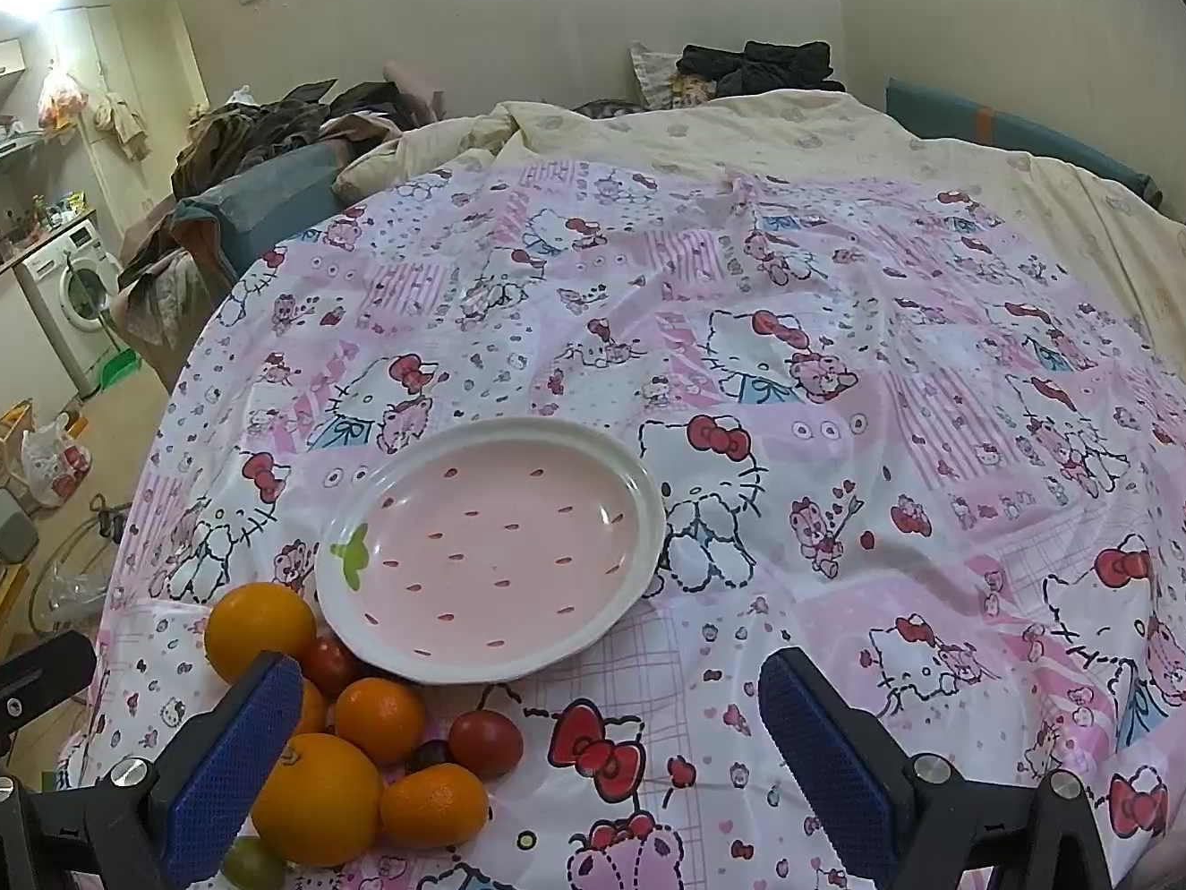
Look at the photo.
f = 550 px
If this photo were flipped vertically, which side of the red tomato @ x=485, y=741 would the small green fruit @ x=255, y=867 appear on, right or left?
left
If a line-scan sensor read this frame column by column starting from the right edge, which would it capture first, the small green fruit @ x=255, y=867 or the red tomato @ x=485, y=741?
the red tomato
